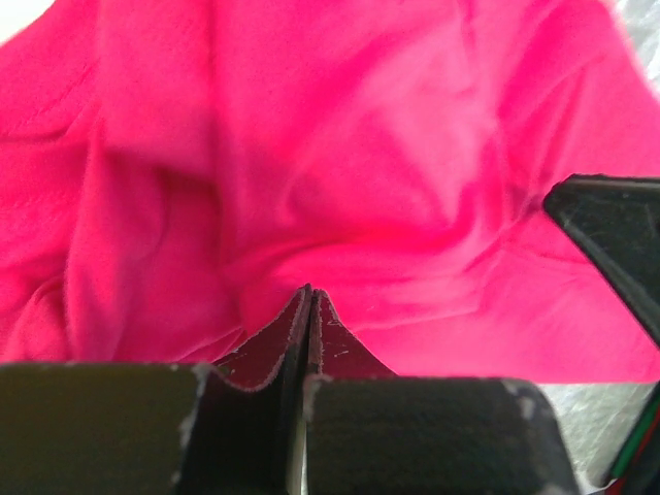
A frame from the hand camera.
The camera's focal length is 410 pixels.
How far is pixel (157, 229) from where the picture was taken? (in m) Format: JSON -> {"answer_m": 0.137}
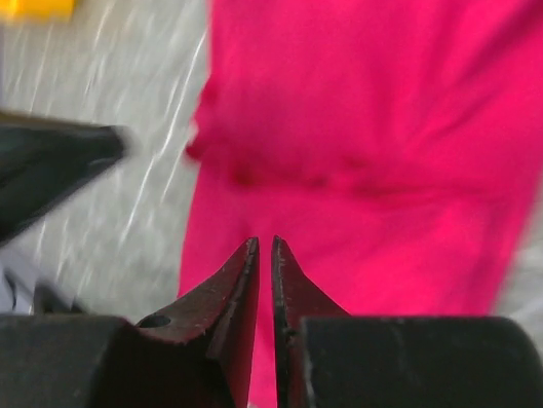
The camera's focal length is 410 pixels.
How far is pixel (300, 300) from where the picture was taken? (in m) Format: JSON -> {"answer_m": 0.089}
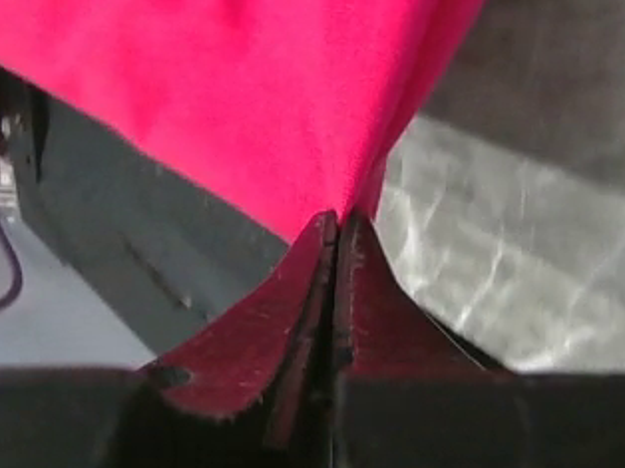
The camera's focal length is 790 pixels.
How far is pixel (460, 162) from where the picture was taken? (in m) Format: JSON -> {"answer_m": 0.201}
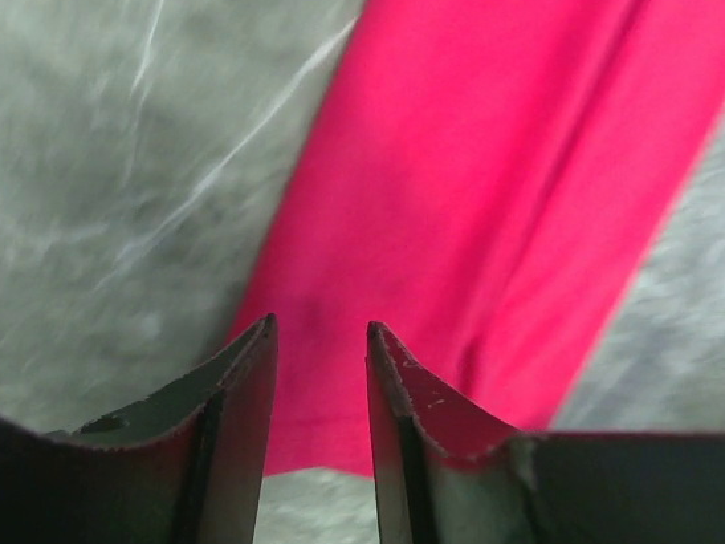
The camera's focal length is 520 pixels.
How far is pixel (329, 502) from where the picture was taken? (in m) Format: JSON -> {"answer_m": 0.234}
